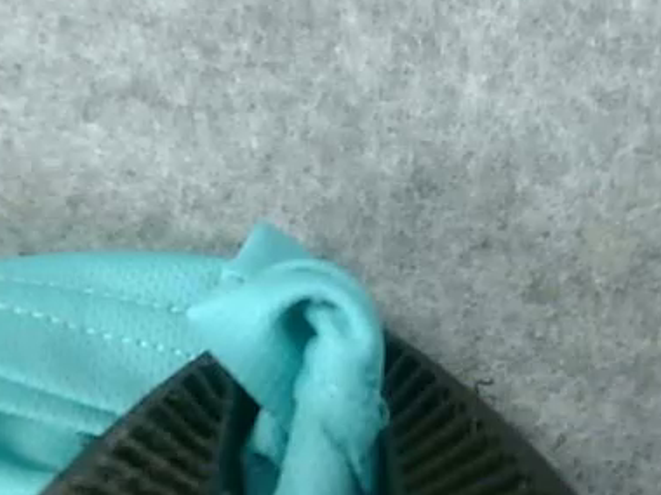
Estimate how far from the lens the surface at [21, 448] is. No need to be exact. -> roughly 12 cm
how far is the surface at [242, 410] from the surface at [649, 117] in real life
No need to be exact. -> roughly 8 cm
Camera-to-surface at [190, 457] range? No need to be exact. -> roughly 10 cm
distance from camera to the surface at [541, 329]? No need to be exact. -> roughly 13 cm
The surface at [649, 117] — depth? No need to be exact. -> roughly 13 cm
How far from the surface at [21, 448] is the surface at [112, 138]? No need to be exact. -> roughly 5 cm
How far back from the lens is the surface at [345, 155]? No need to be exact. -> roughly 13 cm
